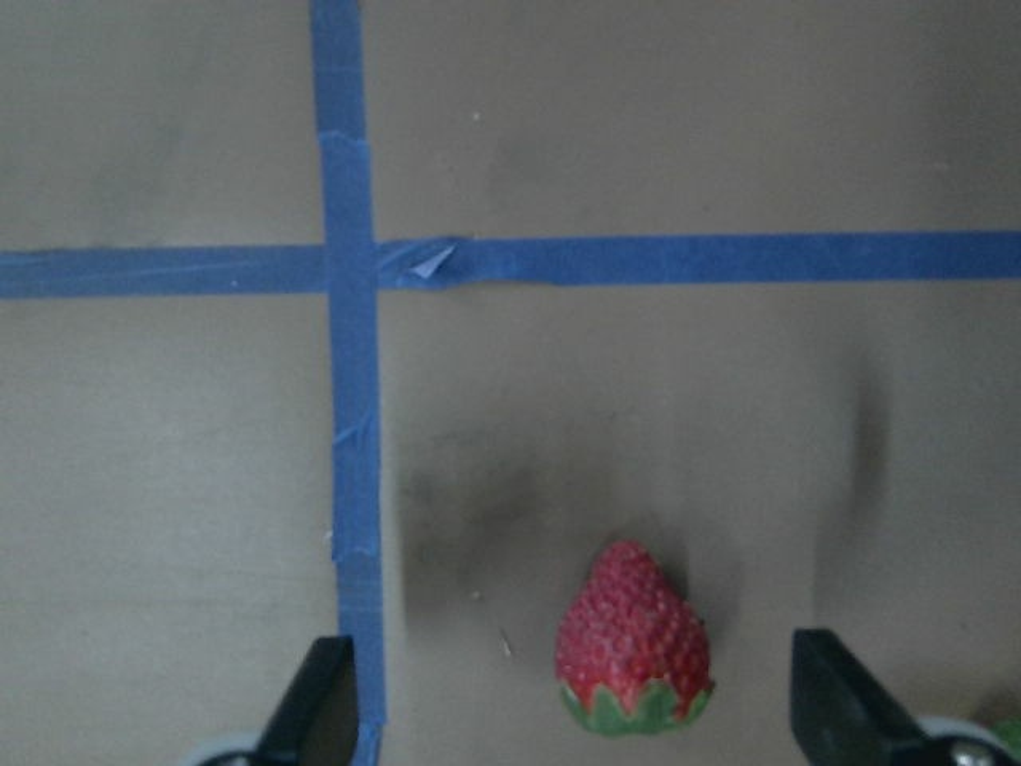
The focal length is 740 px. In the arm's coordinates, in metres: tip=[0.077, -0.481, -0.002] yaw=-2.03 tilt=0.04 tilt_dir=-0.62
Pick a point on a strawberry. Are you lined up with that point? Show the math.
Strawberry: pixel (632, 645)
Where the gripper would land: (568, 652)
Offset right in the image ≈ 0.011 m
Offset up in the image ≈ 0.010 m
Image right, in the arm's axes = (cos(yaw), sin(yaw)) = (cos(-2.03), sin(-2.03)) = (-0.443, -0.896)
Image up, in the arm's axes = (-sin(yaw), cos(yaw)) = (0.896, -0.443)
Move = offset right · image right + offset up · image up = 0.011 · (-0.443, -0.896) + 0.010 · (0.896, -0.443) = (0.004, -0.014) m
New position = tip + move = (0.077, -0.481) + (0.004, -0.014) = (0.081, -0.495) m
Distance to move = √(0.004² + (-0.014)²) = 0.015 m
Lined up (within 0.02 m)? 0.015 < 0.02, so yes
